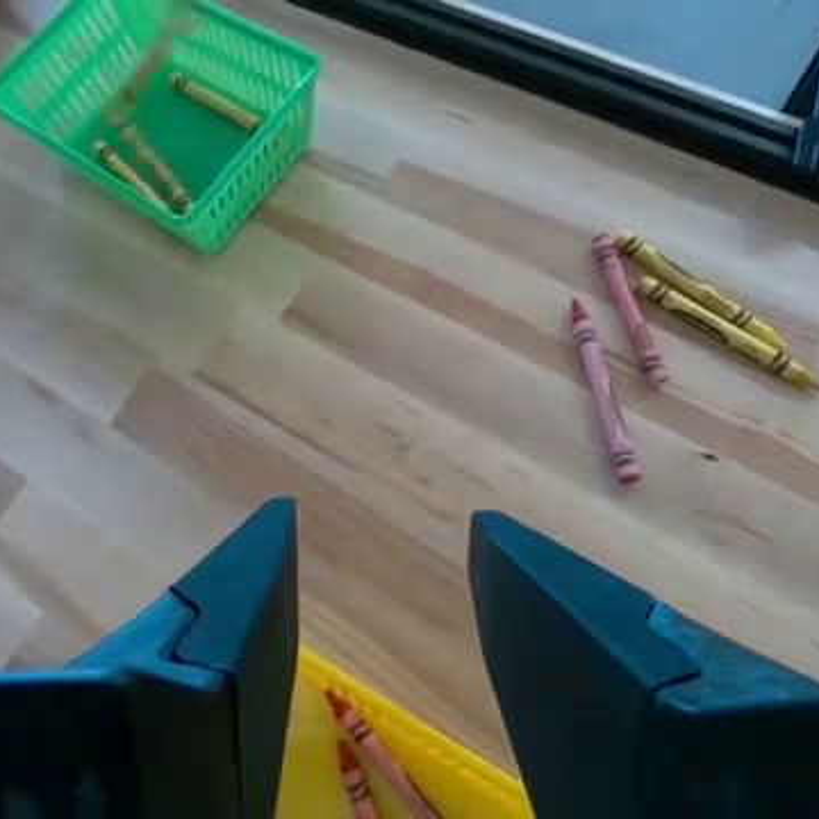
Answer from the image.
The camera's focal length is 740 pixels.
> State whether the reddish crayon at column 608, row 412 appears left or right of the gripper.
Right.
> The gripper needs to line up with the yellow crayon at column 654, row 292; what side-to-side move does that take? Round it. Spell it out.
Right fourteen centimetres.
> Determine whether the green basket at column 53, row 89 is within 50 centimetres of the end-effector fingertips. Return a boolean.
True
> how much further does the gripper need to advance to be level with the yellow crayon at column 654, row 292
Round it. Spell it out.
Twenty-five centimetres.
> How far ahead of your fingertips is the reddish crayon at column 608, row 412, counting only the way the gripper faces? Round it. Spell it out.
Twenty-two centimetres.
